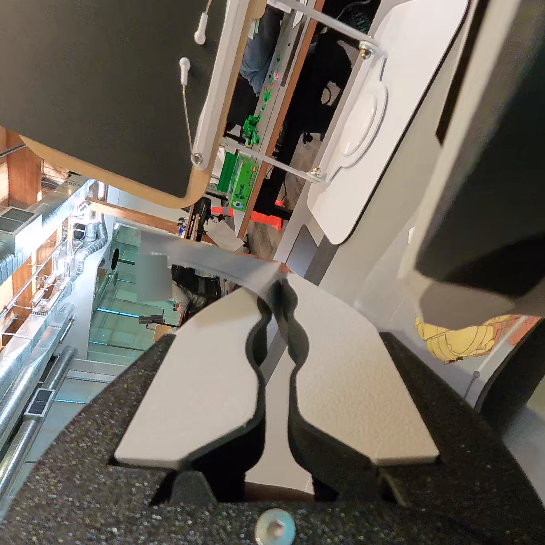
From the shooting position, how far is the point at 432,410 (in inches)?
2.72

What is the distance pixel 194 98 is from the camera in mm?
381

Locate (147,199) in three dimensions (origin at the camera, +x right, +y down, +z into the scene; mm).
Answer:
(-156, -88, 435)

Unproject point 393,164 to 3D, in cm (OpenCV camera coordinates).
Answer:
(11.0, -9.4, 30.8)

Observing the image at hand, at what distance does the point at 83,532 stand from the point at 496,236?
7.3cm

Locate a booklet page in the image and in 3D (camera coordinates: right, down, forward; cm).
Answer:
(209,256), at (-2.1, -0.4, 11.2)

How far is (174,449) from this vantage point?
0.205ft

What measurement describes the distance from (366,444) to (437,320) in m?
0.030

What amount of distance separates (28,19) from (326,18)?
30.5 cm

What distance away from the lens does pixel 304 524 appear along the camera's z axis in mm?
47

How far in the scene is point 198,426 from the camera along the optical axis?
6.7cm

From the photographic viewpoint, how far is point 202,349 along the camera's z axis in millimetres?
89

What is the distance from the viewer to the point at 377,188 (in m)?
0.320

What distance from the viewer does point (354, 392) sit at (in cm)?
7.4
